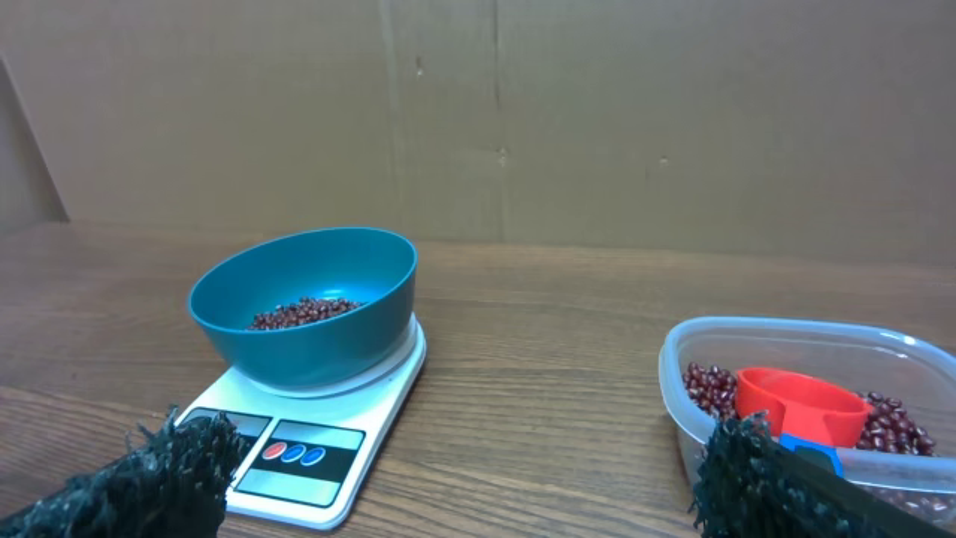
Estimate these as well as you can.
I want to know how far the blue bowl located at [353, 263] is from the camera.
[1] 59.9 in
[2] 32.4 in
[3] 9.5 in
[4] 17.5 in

4

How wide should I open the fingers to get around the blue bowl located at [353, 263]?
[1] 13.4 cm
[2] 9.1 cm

1

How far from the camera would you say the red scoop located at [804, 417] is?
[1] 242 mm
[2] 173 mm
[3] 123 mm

1

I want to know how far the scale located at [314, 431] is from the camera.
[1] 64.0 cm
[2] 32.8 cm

2

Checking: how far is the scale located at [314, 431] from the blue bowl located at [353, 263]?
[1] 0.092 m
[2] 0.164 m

2

